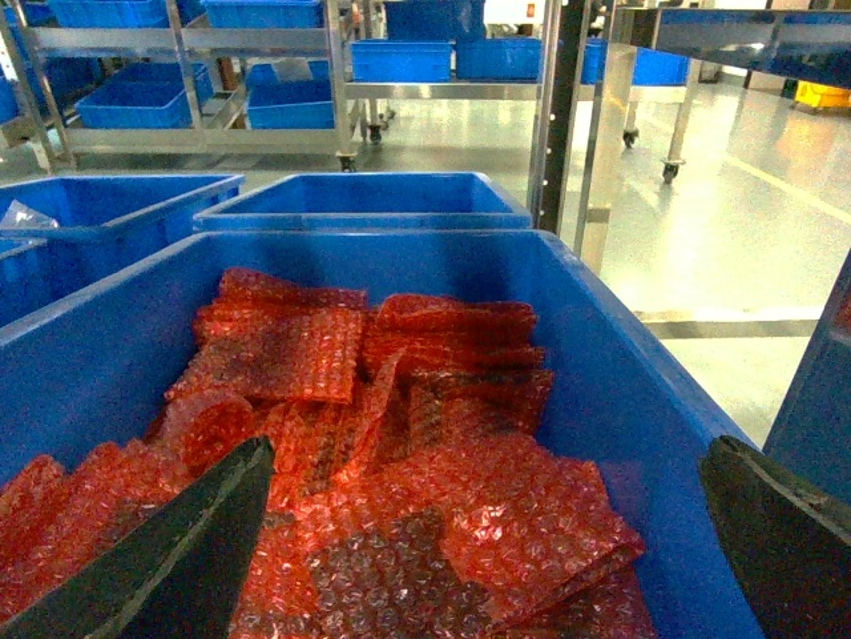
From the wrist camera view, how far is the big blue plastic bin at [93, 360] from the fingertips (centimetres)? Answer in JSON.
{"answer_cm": 32.6}
